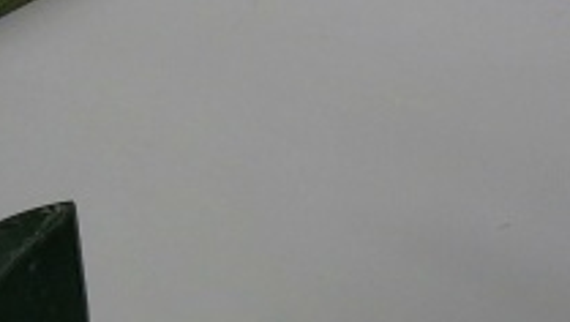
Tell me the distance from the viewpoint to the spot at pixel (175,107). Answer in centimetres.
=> 34.7 centimetres or so.
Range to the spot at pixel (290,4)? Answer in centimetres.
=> I'd estimate 43.0 centimetres.
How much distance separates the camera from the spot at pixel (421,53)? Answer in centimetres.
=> Somewhere near 36.1 centimetres.
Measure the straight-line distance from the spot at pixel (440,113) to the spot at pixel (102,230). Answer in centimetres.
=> Roughly 18.1 centimetres.
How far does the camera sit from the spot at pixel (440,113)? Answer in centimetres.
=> The spot at pixel (440,113) sits about 31.5 centimetres away.
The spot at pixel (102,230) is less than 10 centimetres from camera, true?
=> Nope.
